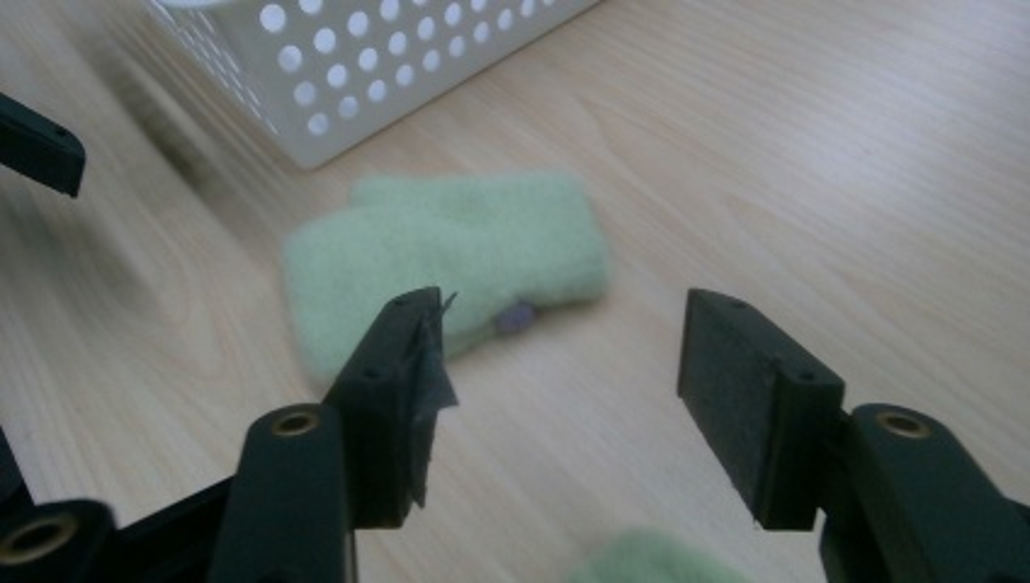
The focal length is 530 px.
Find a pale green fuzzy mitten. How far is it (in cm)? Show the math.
Position in the image: (462, 261)
Edges: (287, 292), (600, 232)
Size in the image = √((600 - 287)² + (292 - 232)²) = 319 px
Physical size ≈ 11.3 cm
Distance from the camera = focal length · physical size / size in the image = 530 · 11.3 / 319 = 18.8 cm
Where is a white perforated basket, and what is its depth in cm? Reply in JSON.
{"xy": [365, 61], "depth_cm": 21.5}
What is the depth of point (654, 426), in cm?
16.8
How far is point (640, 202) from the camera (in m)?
0.218
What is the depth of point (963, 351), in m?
0.177
